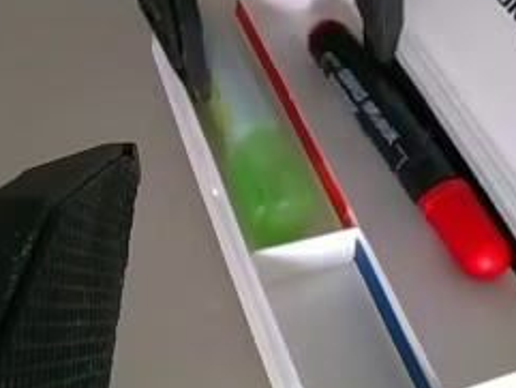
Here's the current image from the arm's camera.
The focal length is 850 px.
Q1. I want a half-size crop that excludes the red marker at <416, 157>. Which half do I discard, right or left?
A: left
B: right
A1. B

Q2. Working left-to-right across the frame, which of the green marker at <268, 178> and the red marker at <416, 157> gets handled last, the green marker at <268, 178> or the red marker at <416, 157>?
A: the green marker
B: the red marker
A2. B

